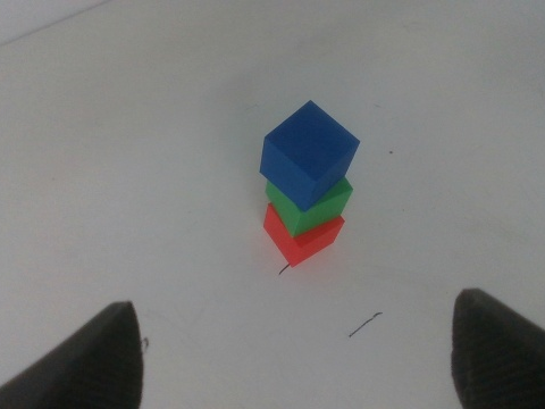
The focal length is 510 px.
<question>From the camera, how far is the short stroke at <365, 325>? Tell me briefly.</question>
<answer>The short stroke at <365, 325> lies at roughly 45.7 centimeters from the camera.</answer>
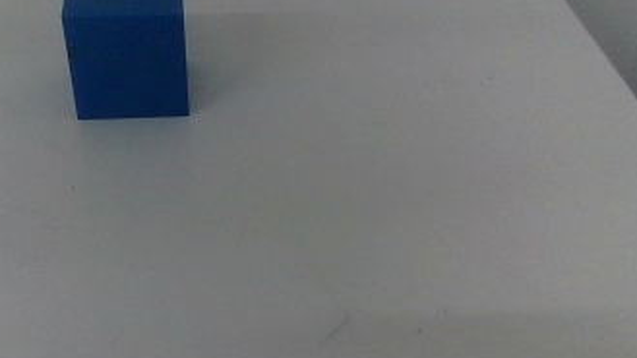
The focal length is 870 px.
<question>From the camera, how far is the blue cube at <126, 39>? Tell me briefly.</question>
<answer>The blue cube at <126, 39> lies at roughly 36.7 centimeters from the camera.</answer>
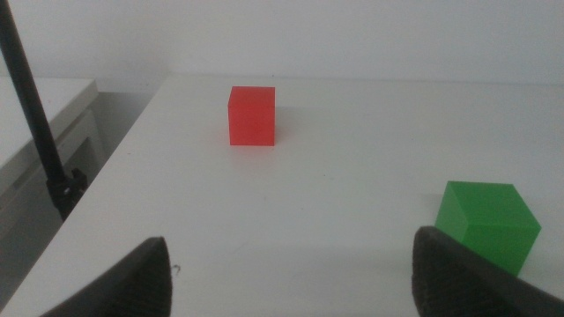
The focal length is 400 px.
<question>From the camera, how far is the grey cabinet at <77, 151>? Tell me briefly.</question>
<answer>The grey cabinet at <77, 151> lies at roughly 57.9 centimeters from the camera.</answer>
